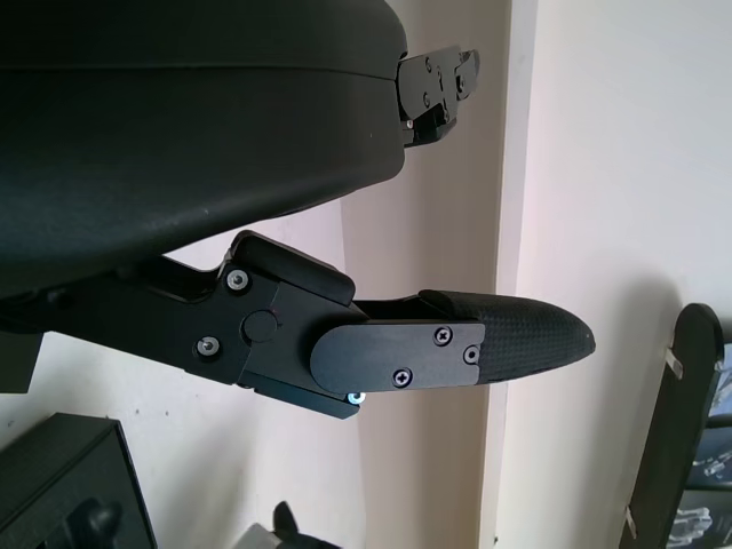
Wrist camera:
(1) What's the range from the camera to the spot at <606, 208>? (in centimetres) Tell me briefly.
Solution: Looks like 69.7 centimetres.
(2) Give the depth of the spot at <674, 331> relative to the camera. (in centimetres) Tell me briefly.
Solution: 78.4 centimetres, roughly.
(3) Hey, which is nearer the camera, the spot at <681, 341> or the spot at <281, 422>? Tell me briefly.
Solution: The spot at <281, 422>, I think.
(4) The spot at <359, 224> or the spot at <597, 528>, farther from camera? Tell me briefly.
Solution: The spot at <597, 528> is further.
